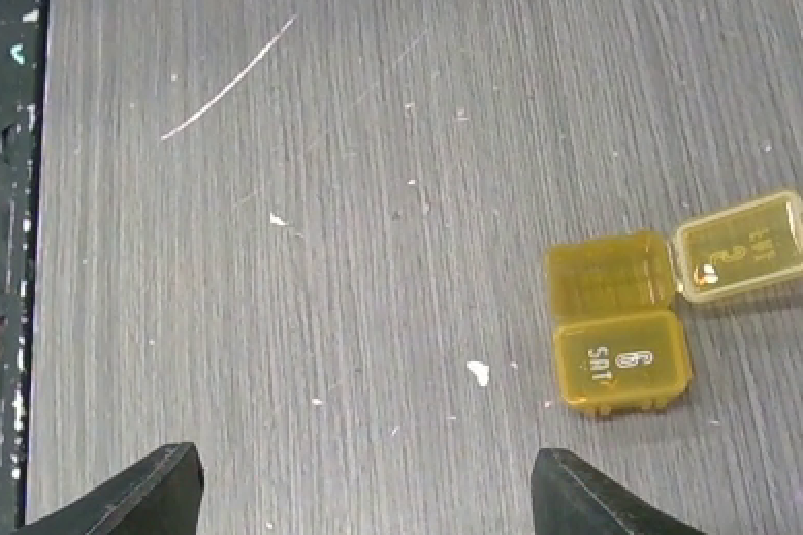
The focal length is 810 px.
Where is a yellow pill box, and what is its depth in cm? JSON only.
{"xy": [622, 360], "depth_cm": 26.1}
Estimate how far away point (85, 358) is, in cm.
34.2
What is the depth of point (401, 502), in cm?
29.3
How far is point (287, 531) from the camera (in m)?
0.301
